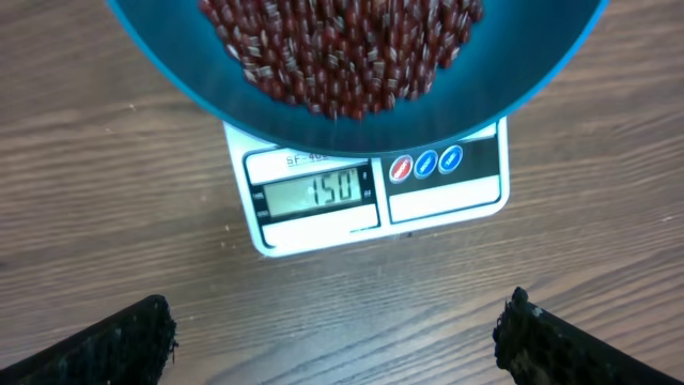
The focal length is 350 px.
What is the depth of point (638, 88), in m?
0.22
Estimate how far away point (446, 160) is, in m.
0.20
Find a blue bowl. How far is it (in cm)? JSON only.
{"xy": [530, 32], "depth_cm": 12.9}
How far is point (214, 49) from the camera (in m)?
0.14
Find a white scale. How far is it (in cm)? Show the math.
Location: (324, 201)
Endpoints: (238, 190), (509, 184)
Size in pixels = sqrt((509 - 238)**2 + (190 - 184)**2) = 271 px
Actual size ~ 15.4 cm
Distance from the camera = focal length * actual size / size in pixels = 350 * 15.4 / 271 = 19.9 cm
